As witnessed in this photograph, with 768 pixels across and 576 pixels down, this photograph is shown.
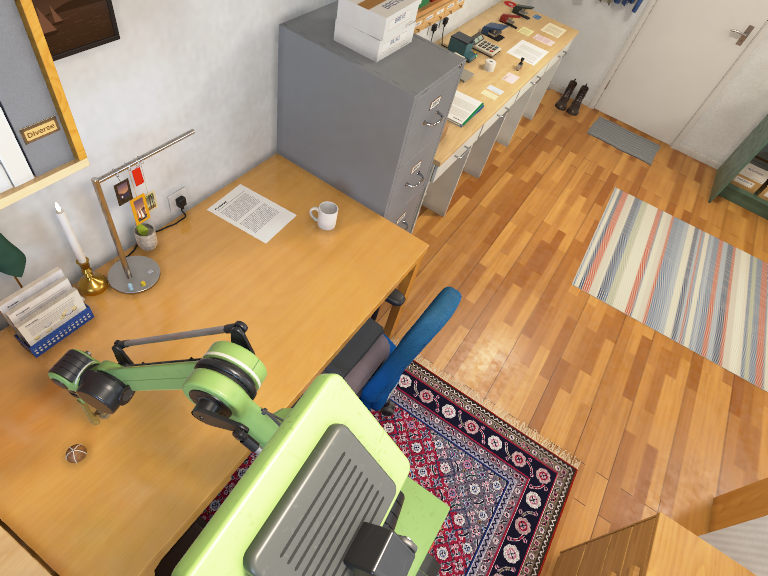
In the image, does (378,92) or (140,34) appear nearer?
(140,34)

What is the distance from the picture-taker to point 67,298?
1.46 meters

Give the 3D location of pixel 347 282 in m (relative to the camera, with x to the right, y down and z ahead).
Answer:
(-0.143, -0.021, 1.886)

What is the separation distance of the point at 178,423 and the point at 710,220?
4.21 m

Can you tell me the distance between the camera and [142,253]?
178.8cm

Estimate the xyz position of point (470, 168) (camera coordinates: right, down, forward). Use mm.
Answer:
(654, -904, 3652)

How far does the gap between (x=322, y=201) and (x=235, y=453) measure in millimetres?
1139

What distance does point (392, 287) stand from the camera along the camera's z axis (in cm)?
192.3

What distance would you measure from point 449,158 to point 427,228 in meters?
0.77

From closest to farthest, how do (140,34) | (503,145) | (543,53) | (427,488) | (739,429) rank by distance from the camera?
(140,34)
(427,488)
(739,429)
(543,53)
(503,145)

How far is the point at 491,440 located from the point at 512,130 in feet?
8.45

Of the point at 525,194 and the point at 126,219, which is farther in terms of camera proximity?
the point at 525,194

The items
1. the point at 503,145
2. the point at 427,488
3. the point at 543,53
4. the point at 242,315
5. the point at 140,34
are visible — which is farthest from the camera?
the point at 503,145

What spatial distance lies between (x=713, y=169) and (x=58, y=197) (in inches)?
199.11

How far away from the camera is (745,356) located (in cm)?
306.2

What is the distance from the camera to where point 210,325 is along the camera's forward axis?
1.66 metres

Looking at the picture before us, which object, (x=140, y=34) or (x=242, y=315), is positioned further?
(x=242, y=315)

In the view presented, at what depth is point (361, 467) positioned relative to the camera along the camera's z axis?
21.73 inches

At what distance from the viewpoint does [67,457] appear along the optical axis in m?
1.31

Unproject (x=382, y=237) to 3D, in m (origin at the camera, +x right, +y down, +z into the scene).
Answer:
(-0.006, -0.217, 2.072)

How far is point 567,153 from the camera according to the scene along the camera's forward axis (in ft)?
13.55

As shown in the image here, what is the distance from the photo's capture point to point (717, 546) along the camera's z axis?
6.445ft

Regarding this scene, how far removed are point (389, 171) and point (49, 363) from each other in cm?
135.9
